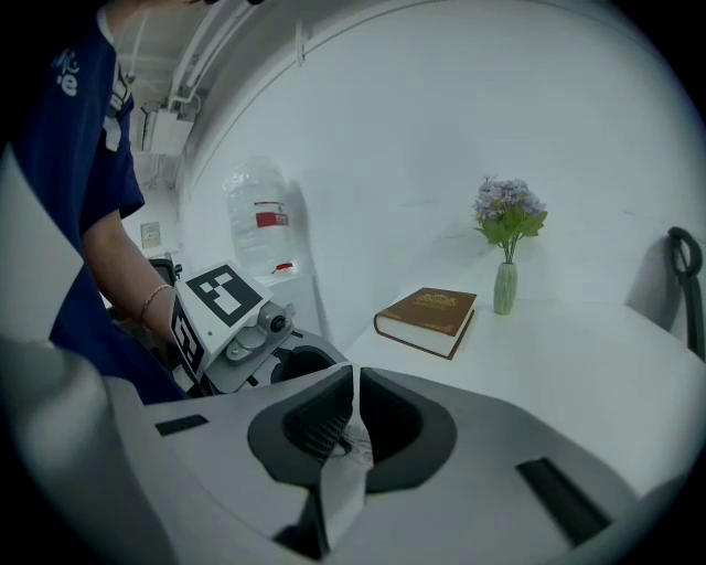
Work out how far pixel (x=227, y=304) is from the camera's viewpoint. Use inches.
About 4.9 in.
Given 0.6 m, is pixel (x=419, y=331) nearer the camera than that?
yep
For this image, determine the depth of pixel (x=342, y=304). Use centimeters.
I'd say 75.4 cm.
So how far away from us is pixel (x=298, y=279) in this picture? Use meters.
About 0.728 m from the camera.
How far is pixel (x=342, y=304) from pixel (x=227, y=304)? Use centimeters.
About 63.7 cm apart.
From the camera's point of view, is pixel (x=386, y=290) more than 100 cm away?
nope
